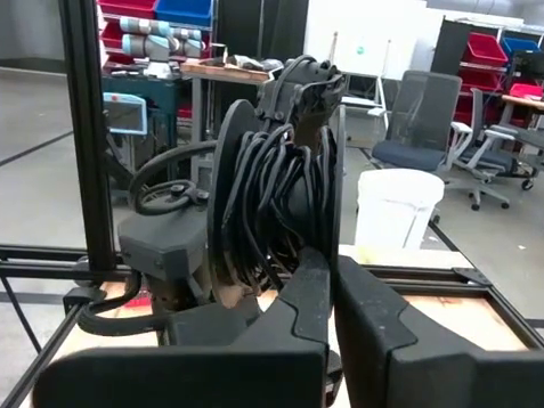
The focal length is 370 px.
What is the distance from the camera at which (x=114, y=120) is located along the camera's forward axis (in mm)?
2253

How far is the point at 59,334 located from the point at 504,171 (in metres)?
3.77

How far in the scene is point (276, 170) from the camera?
121mm

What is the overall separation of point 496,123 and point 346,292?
171.60 inches

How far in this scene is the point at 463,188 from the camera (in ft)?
11.28

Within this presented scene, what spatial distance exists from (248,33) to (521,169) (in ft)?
10.72

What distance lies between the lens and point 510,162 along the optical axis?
3.29 metres

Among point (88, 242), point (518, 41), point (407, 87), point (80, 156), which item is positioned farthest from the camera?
point (518, 41)

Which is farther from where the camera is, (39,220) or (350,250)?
(39,220)

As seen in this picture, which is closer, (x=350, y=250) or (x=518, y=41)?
(x=350, y=250)

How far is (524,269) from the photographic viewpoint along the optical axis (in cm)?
233.2

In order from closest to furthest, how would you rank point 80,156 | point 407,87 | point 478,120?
point 80,156 < point 407,87 < point 478,120

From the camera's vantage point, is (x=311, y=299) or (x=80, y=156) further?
(x=80, y=156)

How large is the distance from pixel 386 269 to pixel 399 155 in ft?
6.69

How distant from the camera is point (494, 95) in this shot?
3.55 m

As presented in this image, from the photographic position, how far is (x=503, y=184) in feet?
13.10

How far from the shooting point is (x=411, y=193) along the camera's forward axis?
5.619ft

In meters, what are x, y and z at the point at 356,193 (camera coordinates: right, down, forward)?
(0.727, -0.093, 3.127)

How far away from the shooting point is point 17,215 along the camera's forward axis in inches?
93.45

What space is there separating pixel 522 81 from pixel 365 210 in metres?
3.28

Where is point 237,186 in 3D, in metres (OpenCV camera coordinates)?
(-0.011, -0.006, 0.121)

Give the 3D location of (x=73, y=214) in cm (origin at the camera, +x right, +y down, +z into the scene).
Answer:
(-126.5, 6.9, 243.0)

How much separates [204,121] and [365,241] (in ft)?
4.68
